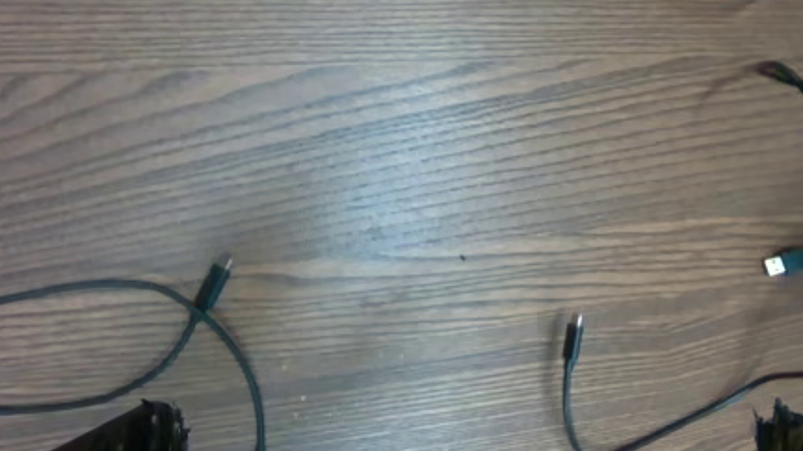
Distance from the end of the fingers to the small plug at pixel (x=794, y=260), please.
0.440 meters
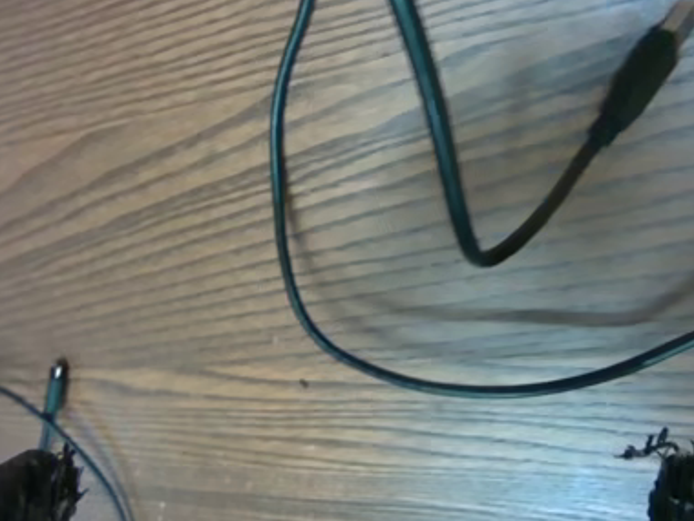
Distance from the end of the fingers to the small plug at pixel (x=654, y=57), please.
0.158 meters
